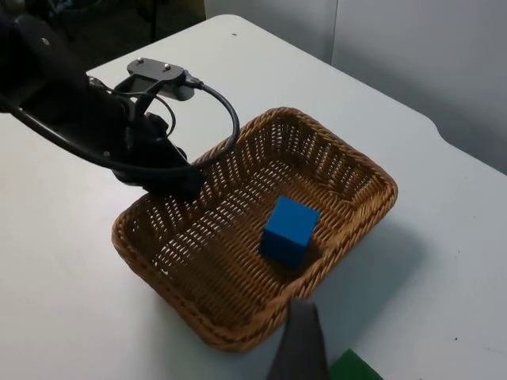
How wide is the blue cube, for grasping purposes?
53 millimetres
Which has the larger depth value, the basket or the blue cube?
The basket
